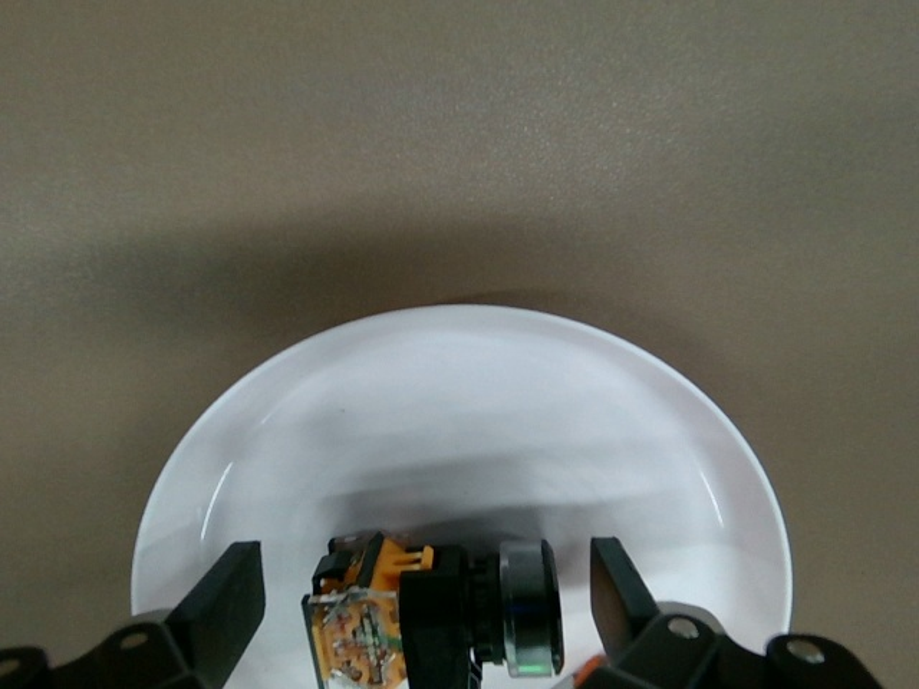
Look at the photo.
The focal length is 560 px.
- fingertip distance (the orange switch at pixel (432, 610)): 2.0 cm.
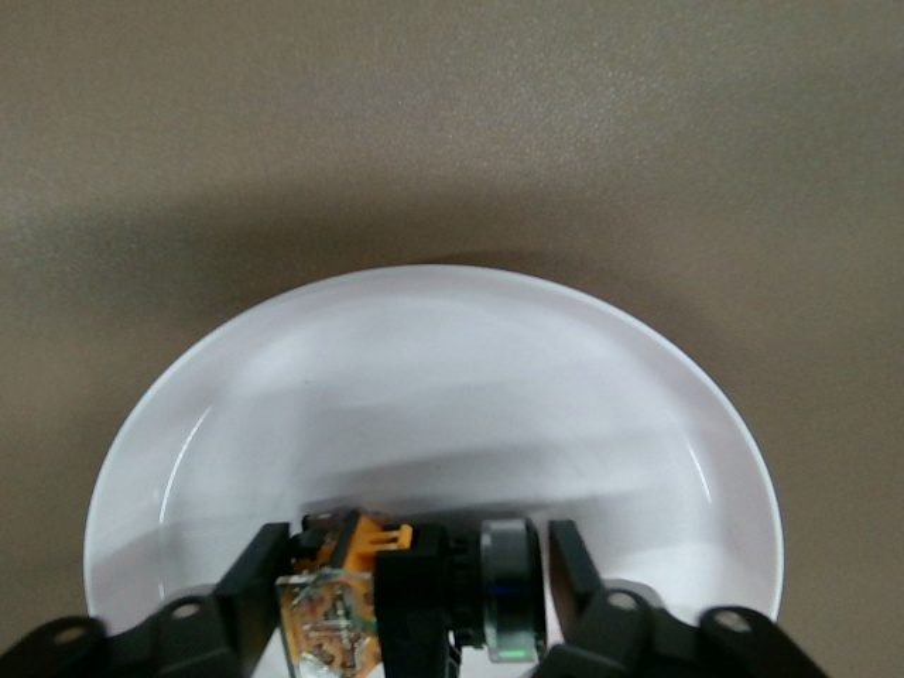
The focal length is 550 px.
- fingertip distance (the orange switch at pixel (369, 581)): 2.8 cm.
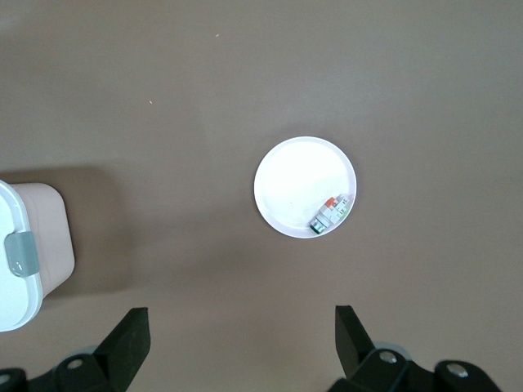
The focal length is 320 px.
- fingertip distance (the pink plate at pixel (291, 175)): 43.6 cm.
